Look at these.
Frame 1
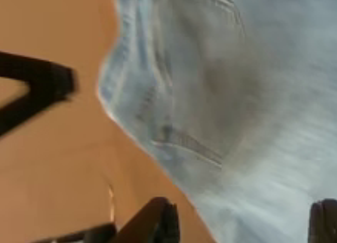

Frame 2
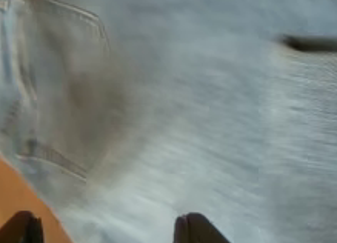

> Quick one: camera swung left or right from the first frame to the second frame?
right
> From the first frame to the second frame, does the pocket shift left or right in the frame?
left
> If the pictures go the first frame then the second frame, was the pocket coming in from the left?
no
